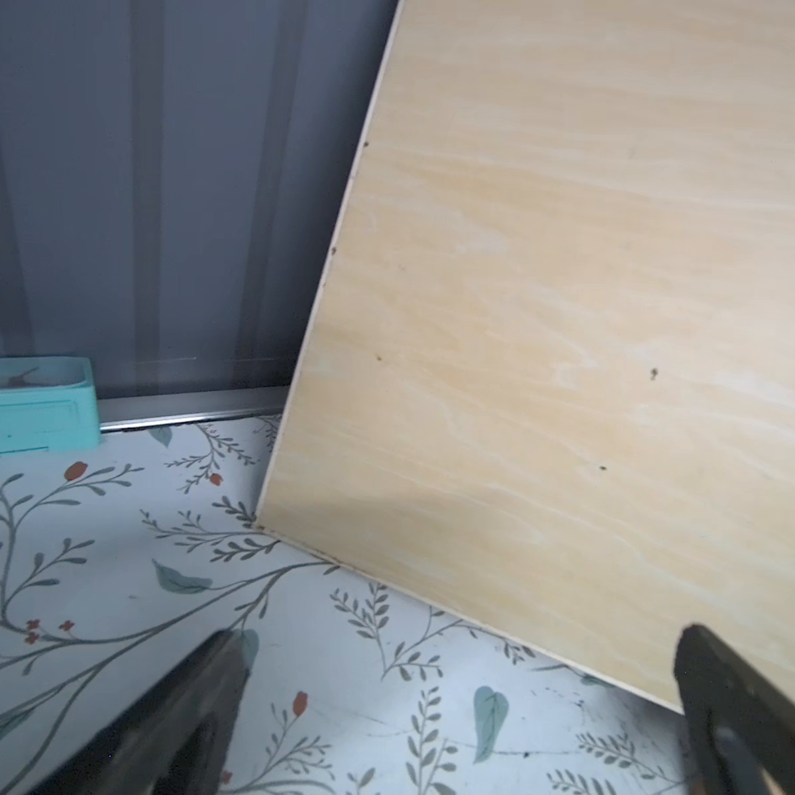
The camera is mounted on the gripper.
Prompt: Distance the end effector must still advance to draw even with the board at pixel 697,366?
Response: 11.5 cm.

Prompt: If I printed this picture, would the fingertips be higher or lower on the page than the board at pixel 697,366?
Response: Lower.

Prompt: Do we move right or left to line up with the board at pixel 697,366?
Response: Right.

